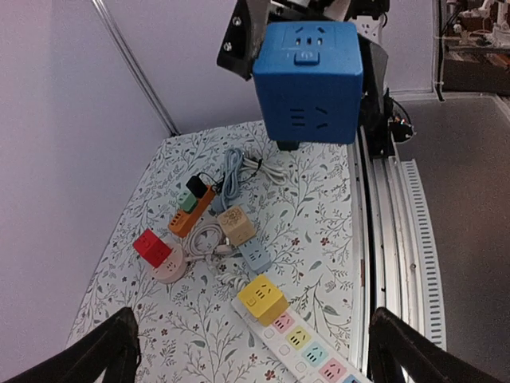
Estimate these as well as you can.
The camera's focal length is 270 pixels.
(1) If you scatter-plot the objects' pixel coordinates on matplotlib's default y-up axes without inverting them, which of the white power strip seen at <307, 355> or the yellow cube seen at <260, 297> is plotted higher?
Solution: the white power strip
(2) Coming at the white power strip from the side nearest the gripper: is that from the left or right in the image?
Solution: left
